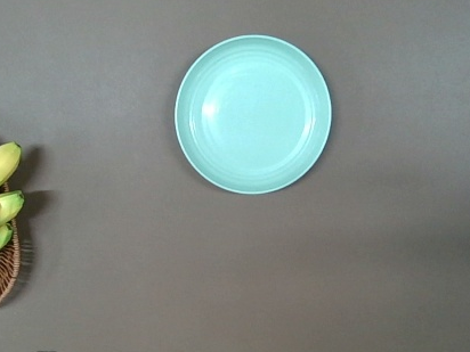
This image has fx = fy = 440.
Question: The plate located at (252,105): how wide (centimetres)?
Answer: Approximately 20.0 cm.

